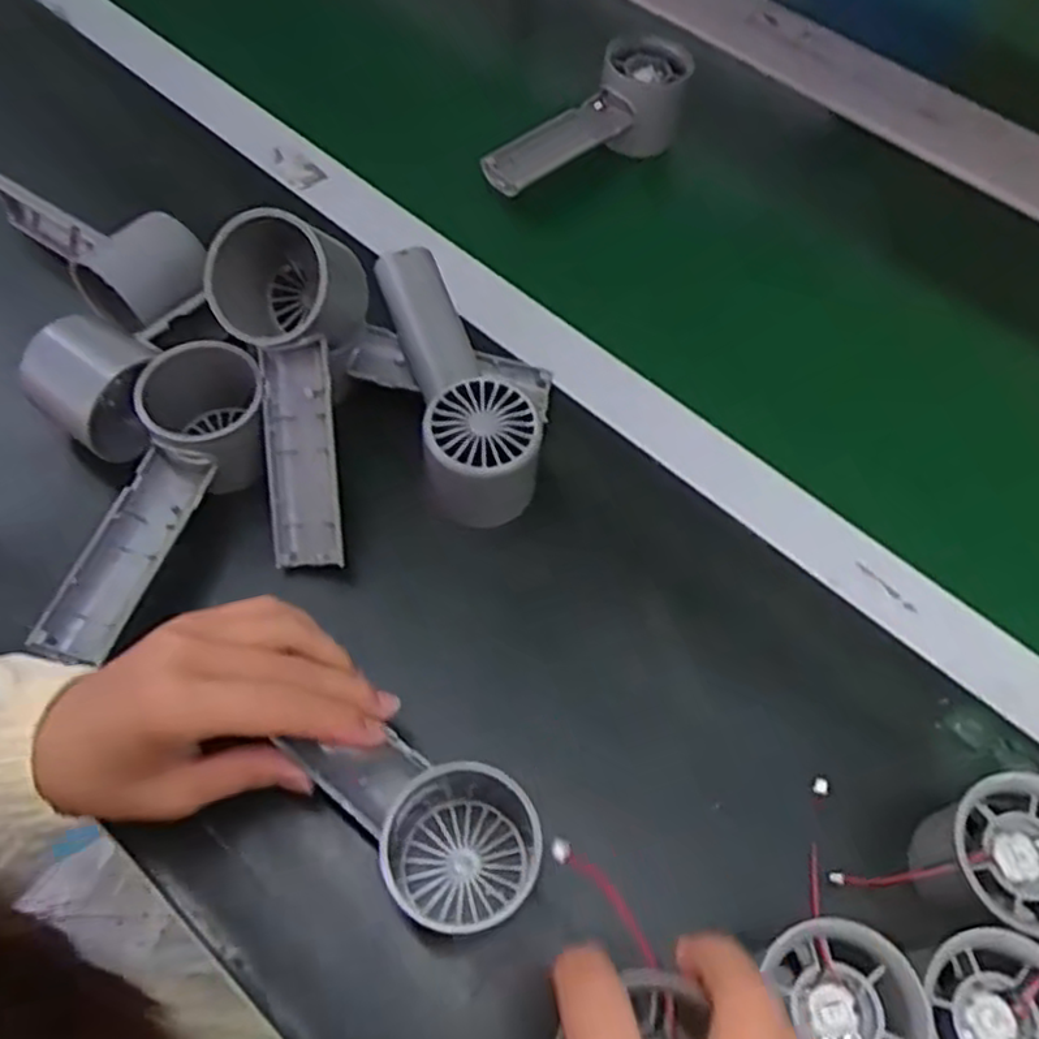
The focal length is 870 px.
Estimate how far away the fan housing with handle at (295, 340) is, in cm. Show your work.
Endpoints: (248, 211), (343, 567)
Actual size: about 17.5 cm
Size in the image = sqrt((343 - 248)^2 + (567 - 211)^2) = 368 px
Distance = focal length * actual size / size in the image = 870 * 17.5 / 368 = 41.4 cm
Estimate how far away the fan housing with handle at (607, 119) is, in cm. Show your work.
Endpoints: (509, 197), (680, 45)
Actual size: about 14.5 cm
Size in the image = sqrt((680 - 509)^2 + (197 - 45)^2) = 229 px
Distance = focal length * actual size / size in the image = 870 * 14.5 / 229 = 55.1 cm
